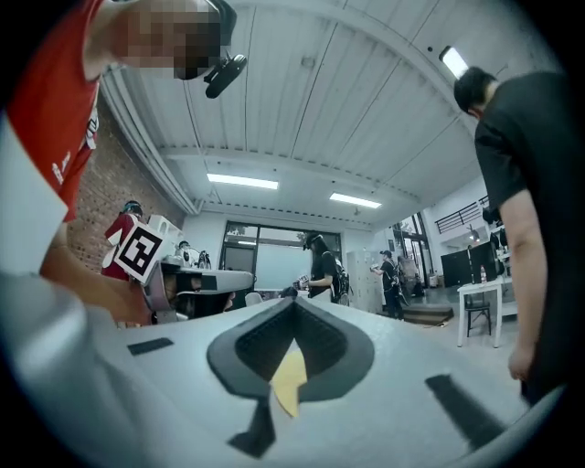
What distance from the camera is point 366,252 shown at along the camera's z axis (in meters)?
3.529

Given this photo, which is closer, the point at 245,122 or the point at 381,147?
the point at 245,122

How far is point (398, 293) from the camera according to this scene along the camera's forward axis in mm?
2314

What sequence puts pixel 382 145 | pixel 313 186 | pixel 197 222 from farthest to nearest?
1. pixel 197 222
2. pixel 313 186
3. pixel 382 145

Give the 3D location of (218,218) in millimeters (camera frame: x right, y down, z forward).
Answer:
(-2106, -327, 3535)

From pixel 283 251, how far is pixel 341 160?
2770 millimetres

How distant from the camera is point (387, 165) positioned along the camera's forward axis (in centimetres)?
205.6

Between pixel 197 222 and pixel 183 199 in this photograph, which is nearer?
pixel 183 199

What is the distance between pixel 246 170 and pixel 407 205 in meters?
3.876

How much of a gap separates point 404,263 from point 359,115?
504.4 cm

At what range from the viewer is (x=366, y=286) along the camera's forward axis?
317.8 cm

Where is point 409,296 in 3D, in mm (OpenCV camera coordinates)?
(3727, 2122, 3407)

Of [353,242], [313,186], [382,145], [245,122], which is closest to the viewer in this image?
[245,122]

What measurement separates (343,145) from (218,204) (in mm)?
3375

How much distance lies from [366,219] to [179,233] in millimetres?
5217

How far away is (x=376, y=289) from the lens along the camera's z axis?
10.522 feet

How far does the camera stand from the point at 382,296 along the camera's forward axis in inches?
125.12

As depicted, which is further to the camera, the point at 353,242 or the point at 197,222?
the point at 353,242

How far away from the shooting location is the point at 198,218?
337.7 cm

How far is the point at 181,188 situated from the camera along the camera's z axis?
2256 mm

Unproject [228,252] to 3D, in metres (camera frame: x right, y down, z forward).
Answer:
(-1.799, 0.611, 3.585)

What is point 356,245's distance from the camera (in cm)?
416.3

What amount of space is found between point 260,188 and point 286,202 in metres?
0.795
